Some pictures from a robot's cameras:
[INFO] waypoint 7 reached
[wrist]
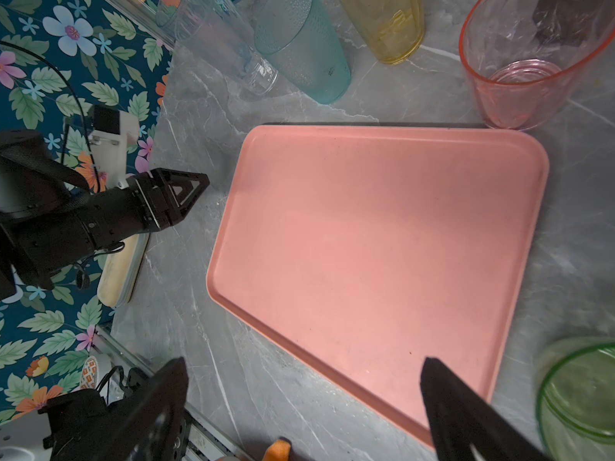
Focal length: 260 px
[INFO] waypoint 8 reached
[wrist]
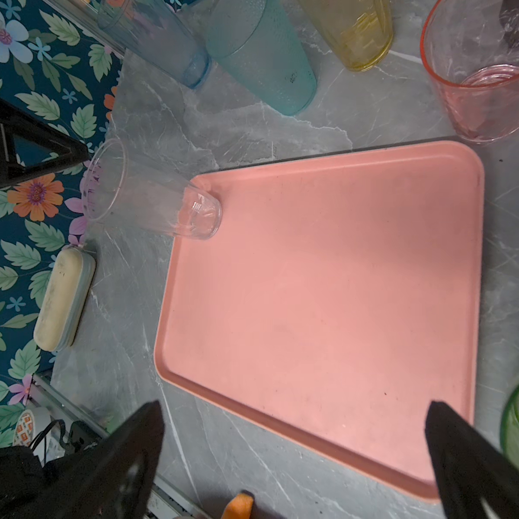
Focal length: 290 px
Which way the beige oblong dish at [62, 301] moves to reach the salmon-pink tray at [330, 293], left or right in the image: right.
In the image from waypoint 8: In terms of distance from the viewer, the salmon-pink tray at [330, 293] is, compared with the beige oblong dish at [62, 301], closer.
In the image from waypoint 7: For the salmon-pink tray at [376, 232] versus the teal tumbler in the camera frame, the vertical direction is down.
